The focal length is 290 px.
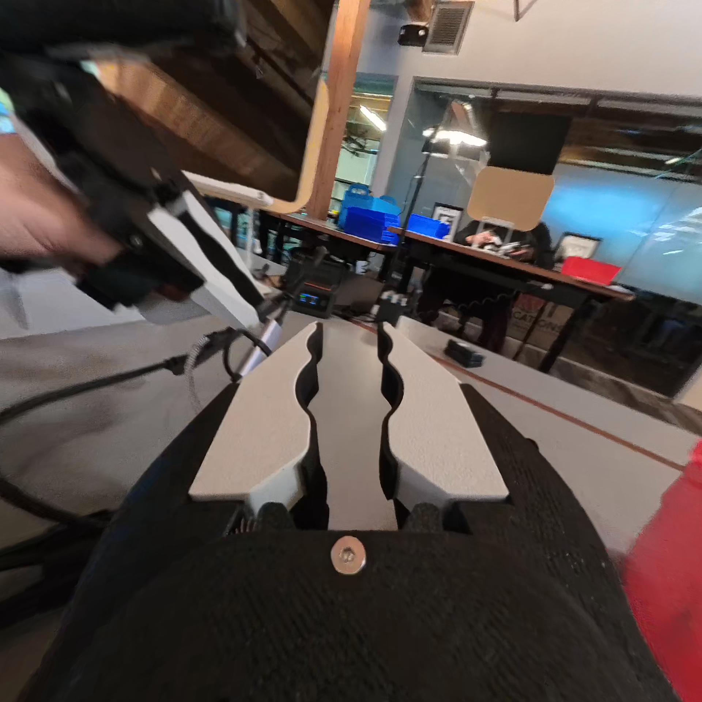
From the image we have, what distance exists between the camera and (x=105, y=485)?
0.584ft

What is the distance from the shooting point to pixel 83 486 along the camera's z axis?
0.569ft

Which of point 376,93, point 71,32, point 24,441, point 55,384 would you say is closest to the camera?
point 71,32

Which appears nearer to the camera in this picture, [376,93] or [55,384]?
[55,384]

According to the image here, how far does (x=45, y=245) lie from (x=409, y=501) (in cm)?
19.6

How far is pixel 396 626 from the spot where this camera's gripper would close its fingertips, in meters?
0.12

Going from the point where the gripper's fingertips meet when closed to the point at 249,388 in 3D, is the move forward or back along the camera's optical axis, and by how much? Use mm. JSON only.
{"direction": "back", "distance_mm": 60}

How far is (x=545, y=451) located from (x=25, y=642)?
1.324 ft

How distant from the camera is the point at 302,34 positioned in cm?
312.5

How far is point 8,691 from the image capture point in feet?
0.35

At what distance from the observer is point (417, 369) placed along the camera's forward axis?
0.10m

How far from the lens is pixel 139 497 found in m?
0.06

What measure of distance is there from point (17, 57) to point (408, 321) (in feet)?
1.94

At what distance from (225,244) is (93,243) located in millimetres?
76

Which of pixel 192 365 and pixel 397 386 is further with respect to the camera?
pixel 192 365

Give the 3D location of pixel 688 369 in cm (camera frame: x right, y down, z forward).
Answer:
(333.3, 17.9, 290.7)

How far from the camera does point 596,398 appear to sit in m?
0.51

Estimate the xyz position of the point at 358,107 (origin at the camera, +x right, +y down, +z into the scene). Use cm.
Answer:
(9.7, -315.4, 381.7)

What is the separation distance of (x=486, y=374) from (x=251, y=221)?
1.645ft

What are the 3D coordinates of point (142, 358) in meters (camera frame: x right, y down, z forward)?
(-0.208, 0.008, 0.295)

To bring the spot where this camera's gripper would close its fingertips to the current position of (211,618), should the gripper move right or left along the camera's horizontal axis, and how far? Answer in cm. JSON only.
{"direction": "left", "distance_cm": 2.0}

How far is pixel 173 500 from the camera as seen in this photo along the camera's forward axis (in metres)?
0.06

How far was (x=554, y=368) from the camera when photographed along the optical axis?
2979 mm

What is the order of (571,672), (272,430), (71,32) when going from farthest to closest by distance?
(71,32)
(272,430)
(571,672)

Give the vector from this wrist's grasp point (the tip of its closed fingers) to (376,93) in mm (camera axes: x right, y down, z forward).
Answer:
(314, -3215, 3533)

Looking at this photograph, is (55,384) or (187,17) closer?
(187,17)
